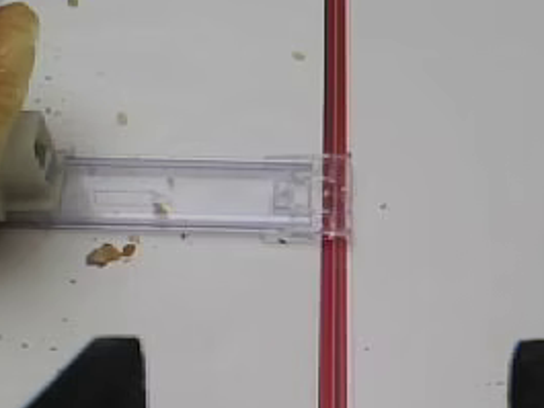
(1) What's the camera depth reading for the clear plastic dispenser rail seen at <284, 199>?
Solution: about 40.9 cm
